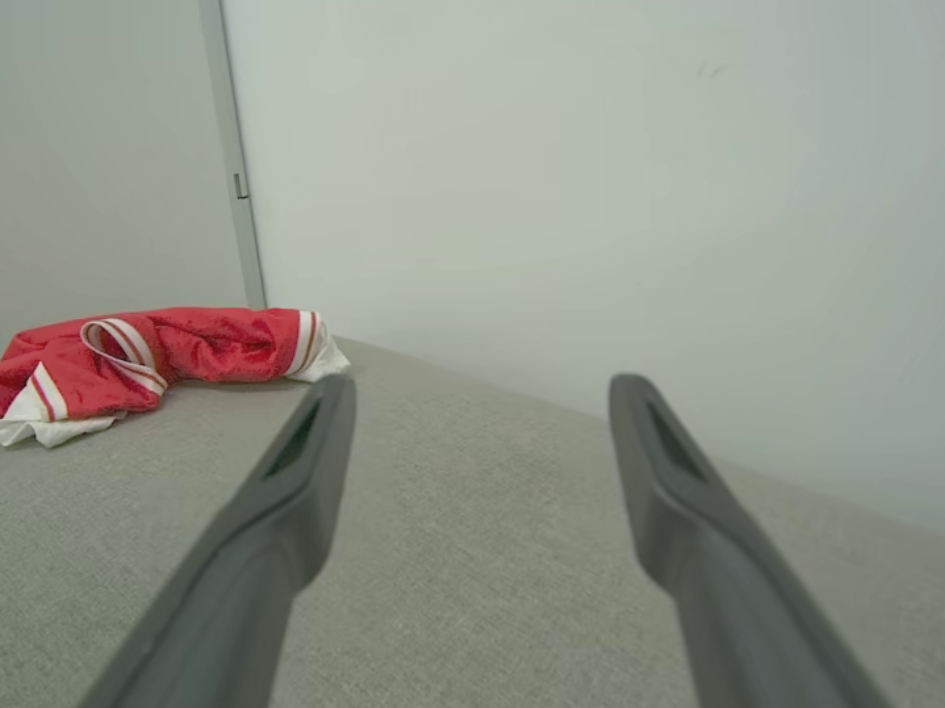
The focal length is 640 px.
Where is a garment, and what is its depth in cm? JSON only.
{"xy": [87, 371], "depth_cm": 47.3}
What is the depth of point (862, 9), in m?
0.447
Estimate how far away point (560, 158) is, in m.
0.624
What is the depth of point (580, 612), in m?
0.293
